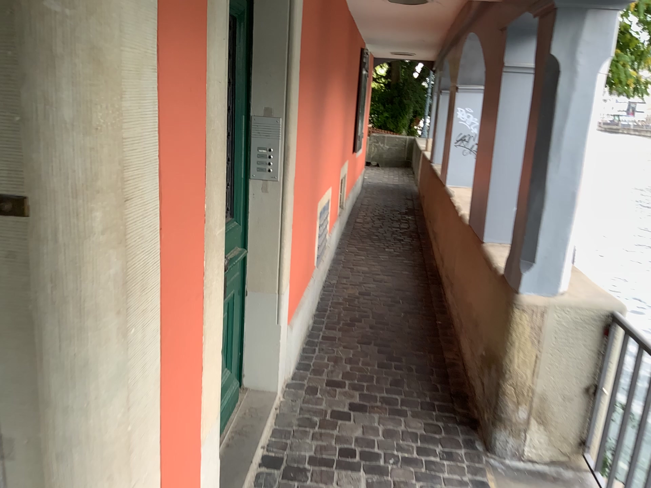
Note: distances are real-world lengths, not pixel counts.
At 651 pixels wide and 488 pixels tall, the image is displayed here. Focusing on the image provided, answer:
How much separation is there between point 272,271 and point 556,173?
4.31 feet

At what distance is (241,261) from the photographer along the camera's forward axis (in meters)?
2.46

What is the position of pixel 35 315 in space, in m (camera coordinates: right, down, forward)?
(-0.44, 0.11, 0.84)

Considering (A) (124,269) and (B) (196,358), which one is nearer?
(A) (124,269)

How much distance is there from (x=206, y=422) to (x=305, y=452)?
960 millimetres

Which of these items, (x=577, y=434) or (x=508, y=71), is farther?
(x=508, y=71)

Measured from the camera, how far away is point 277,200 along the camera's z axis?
2541 millimetres

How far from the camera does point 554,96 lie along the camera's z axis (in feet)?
6.76

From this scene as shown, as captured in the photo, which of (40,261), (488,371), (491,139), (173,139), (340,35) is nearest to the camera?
(40,261)

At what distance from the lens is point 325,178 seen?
396 cm

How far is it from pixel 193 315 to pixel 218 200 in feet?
1.05

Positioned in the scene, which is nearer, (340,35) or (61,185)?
(61,185)

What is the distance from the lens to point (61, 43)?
0.73 metres

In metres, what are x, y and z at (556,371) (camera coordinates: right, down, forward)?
(1.00, 0.54, 2.30)

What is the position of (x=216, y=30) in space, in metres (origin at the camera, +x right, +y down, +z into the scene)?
(-0.25, -0.51, 1.28)

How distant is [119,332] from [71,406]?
136 millimetres

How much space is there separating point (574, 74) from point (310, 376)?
1912mm

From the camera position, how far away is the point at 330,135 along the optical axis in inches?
155

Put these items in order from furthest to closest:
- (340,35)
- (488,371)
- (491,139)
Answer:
(340,35) > (491,139) > (488,371)

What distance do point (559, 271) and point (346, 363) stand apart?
1.32m

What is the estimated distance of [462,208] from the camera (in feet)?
13.3

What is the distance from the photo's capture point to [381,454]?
2312 mm

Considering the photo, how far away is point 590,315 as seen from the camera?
2.21 metres
